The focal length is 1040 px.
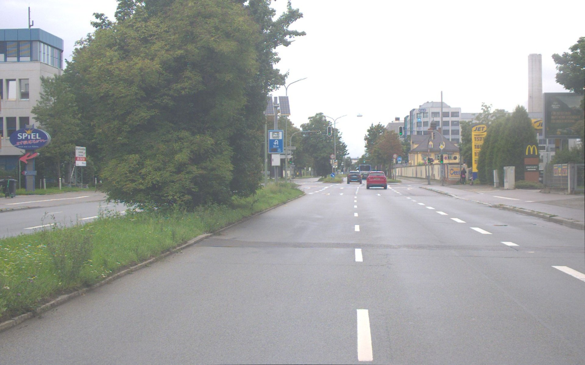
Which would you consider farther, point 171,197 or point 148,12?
point 148,12

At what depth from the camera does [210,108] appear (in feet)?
88.2

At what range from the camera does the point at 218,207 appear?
29.0 m

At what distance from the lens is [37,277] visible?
37.5ft

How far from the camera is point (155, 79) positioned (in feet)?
83.1

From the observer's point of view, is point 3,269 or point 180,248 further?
point 180,248

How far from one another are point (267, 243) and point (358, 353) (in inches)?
509

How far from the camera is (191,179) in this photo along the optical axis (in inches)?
977

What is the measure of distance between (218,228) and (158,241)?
6270 mm

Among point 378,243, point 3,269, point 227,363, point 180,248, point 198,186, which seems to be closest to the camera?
point 227,363

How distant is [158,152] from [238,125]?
3.86 meters

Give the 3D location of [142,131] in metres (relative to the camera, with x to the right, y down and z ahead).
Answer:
(-3.72, -1.18, 26.23)

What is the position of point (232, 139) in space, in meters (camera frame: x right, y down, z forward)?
(-1.50, -1.00, 26.72)

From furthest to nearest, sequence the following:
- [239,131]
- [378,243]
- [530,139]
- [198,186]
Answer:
[530,139]
[239,131]
[198,186]
[378,243]

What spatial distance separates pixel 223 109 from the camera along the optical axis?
27.3 metres

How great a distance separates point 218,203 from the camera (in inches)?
1107

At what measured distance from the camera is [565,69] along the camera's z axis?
46051 mm

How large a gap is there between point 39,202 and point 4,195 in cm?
475

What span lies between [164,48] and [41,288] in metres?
20.6

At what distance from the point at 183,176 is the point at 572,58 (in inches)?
1063

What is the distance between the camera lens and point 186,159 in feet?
82.8

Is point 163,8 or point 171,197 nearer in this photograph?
point 171,197

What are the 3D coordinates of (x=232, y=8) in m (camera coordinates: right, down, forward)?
(-1.49, -4.31, 26.65)
